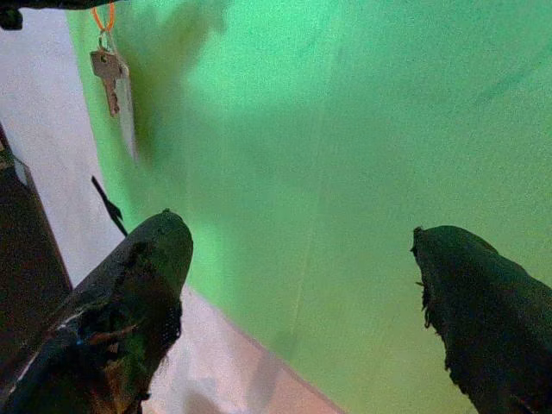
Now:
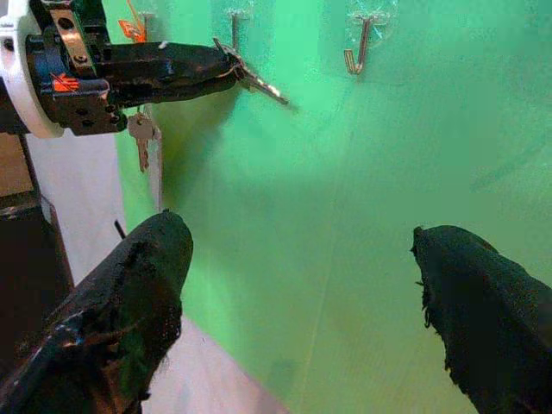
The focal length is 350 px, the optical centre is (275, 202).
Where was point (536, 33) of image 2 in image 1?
out of view
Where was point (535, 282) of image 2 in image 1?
on the gripper
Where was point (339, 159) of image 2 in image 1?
[327, 84]
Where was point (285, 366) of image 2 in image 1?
[273, 316]
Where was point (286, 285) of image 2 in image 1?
[272, 232]
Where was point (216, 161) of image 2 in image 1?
[190, 99]
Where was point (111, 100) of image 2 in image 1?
moved
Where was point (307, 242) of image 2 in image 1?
[293, 184]
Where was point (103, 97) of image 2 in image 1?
moved
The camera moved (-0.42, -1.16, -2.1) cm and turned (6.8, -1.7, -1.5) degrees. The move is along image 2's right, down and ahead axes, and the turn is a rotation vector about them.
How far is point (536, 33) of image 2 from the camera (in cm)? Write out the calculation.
Match in image 1: out of view, so can't triangulate
Estimated depth: about 12.1 cm
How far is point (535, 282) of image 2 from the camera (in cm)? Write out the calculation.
Match in image 1: it moves with the camera, so can't triangulate
Estimated depth: about 6.8 cm
